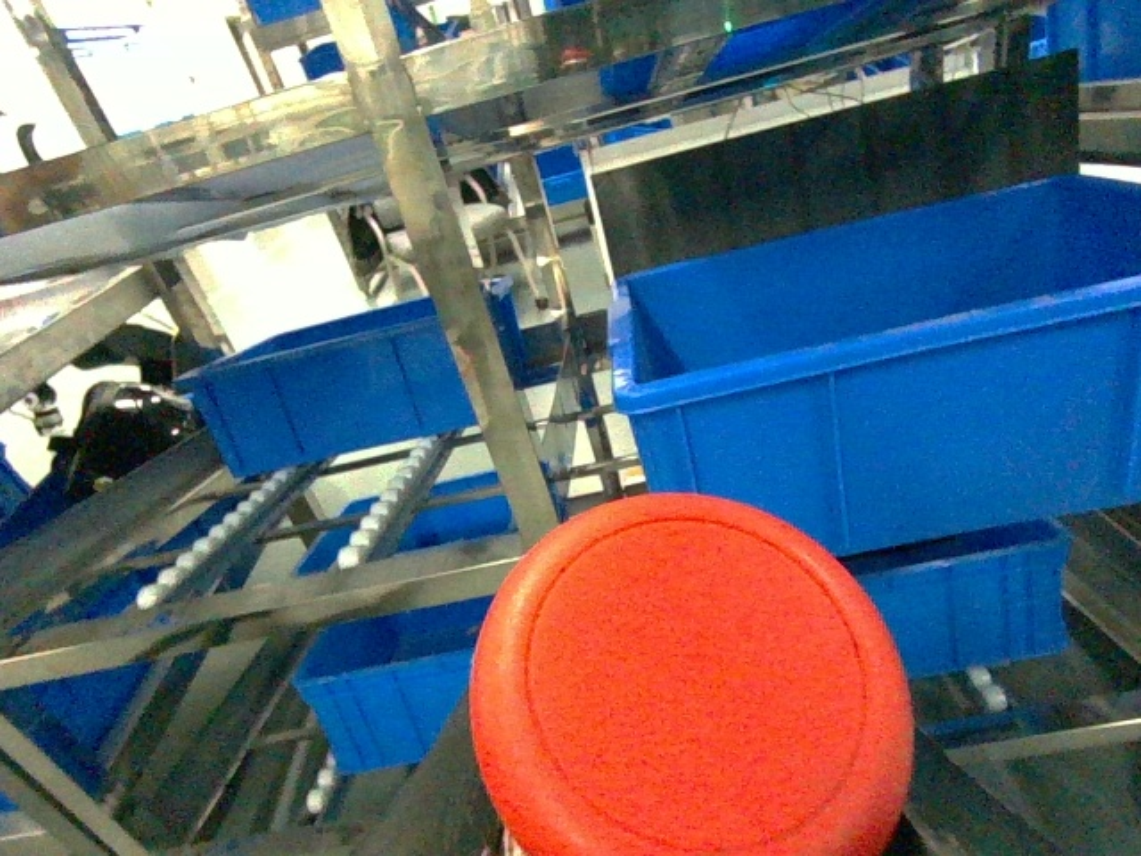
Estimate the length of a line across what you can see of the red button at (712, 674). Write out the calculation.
True span ~ 3.9 cm
Edge pixels: (471, 674), (904, 674)
Apparent span = 904 - 471 = 433 px
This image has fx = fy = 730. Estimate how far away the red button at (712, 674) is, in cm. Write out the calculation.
Depth = focal length * true span / apparent span = 730 * 3.9 / 433 = 6.6 cm
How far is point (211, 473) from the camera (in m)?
1.217
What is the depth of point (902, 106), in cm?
71.0
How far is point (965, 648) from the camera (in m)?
0.862
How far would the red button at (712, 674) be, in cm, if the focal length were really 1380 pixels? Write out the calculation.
Depth = focal length * true span / apparent span = 1380 * 3.9 / 433 = 12.4 cm
